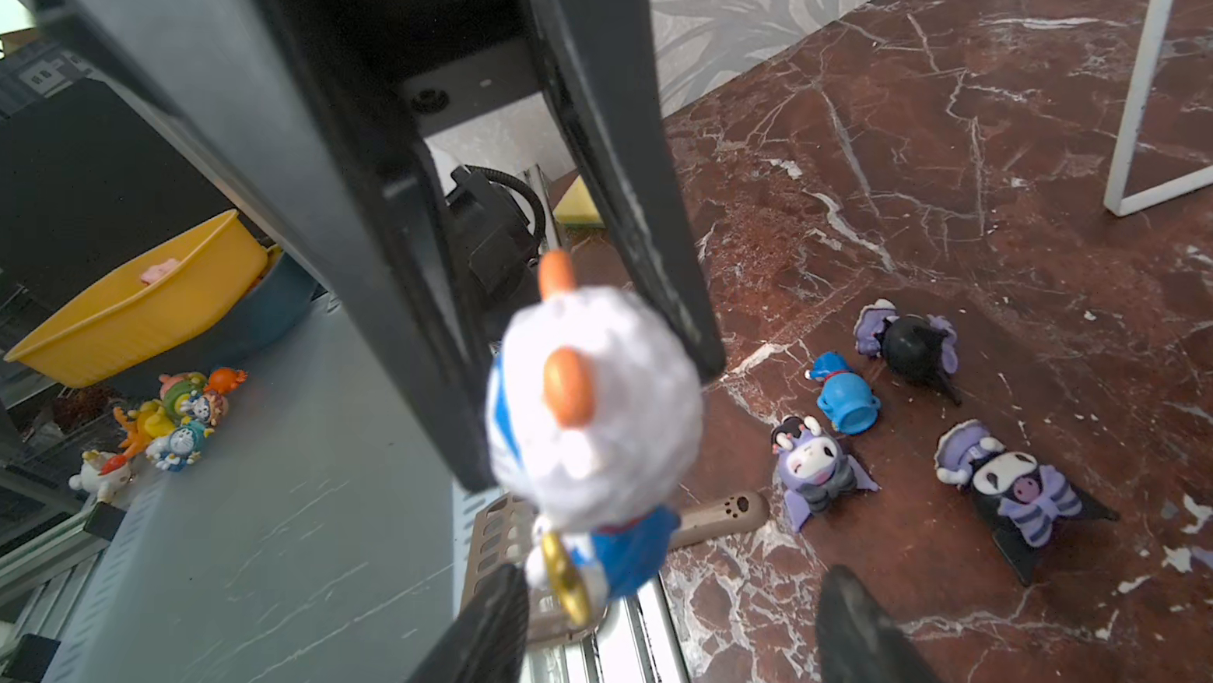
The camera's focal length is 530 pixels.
Prompt: Spin the picture half a turn in its own plane. Which side of the small blue toy at (847, 402) is the white-headed toy at (593, 385) on then, right or left?
Response: right

Prompt: If the arm drove the camera straight at either of the white-headed toy at (593, 385) or the small blue toy at (847, 402) at the same speed, which would leave less time to stop before impact?
Response: the white-headed toy

Prompt: From this camera angle, which side of the small blue toy at (847, 402) should you search to find the white-headed toy at (593, 385): right or left?
Response: left

